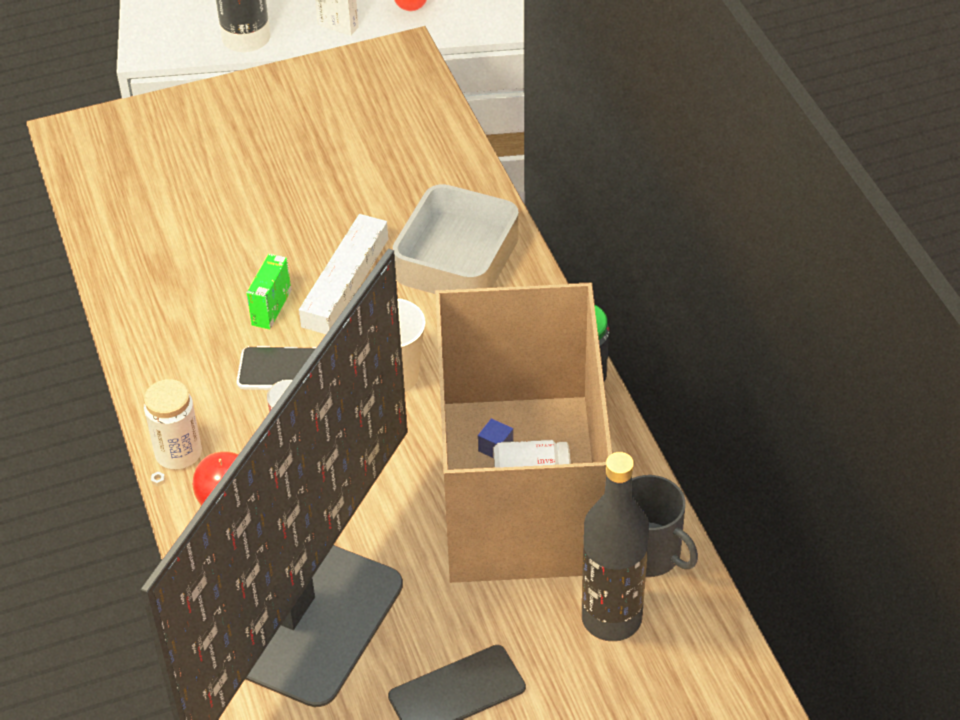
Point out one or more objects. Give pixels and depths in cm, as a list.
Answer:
- jar (172,424): 249.9 cm
- cube (494,436): 255.1 cm

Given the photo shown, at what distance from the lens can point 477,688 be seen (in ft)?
7.63

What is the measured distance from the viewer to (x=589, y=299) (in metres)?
2.46

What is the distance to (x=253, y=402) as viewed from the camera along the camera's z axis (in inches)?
104.30

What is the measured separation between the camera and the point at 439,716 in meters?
2.30

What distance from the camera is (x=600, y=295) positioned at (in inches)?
129.14

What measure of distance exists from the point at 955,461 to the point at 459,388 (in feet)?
2.40

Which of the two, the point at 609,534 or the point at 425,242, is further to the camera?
the point at 425,242

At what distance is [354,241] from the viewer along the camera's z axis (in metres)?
2.80

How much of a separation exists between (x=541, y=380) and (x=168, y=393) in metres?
0.50

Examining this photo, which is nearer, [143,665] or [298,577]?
[298,577]

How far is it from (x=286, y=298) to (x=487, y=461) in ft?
1.38

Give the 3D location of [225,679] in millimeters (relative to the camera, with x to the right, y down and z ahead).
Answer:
(-290, 364, 2205)

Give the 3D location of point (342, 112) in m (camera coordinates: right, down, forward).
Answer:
(-0.217, -0.390, 3.053)

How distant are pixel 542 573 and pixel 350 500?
260mm

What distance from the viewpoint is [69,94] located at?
415.8cm

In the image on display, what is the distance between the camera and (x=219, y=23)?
3.43 metres

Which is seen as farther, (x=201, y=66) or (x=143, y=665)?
(x=201, y=66)
